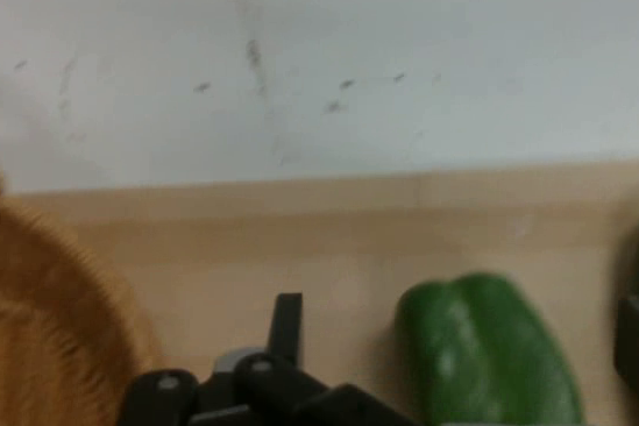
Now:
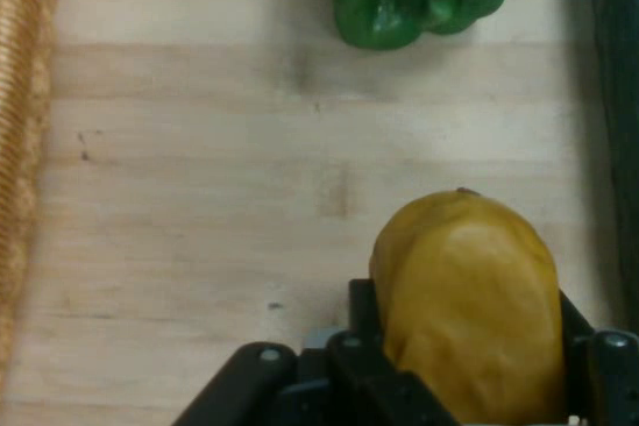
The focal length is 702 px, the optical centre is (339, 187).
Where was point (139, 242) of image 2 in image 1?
out of view
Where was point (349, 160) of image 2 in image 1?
out of view
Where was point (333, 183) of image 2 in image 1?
out of view
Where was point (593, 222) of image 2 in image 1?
out of view
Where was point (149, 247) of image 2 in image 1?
out of view
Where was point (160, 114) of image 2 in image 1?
out of view
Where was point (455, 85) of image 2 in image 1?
out of view
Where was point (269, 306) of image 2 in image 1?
out of view
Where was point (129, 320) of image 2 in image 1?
out of view
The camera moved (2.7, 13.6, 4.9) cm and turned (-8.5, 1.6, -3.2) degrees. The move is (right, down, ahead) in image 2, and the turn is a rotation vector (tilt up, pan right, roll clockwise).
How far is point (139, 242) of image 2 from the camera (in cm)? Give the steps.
Same point in image 1: out of view, so can't triangulate
Estimated depth ≈ 28.2 cm
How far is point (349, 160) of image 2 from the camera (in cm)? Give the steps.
Same point in image 1: out of view, so can't triangulate
Estimated depth ≈ 28.1 cm
